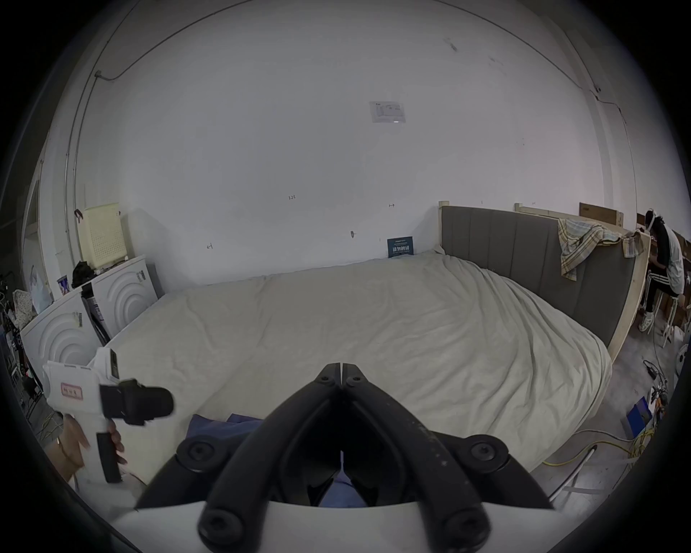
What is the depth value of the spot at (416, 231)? Maybe 1.30 metres.
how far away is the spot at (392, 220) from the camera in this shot It's about 1.26 metres away.
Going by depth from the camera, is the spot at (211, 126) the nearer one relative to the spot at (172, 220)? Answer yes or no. yes
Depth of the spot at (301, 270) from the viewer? 1.24 metres.
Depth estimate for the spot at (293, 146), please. It's 1.06 metres away.
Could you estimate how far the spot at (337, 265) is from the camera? 1.33 metres, roughly.
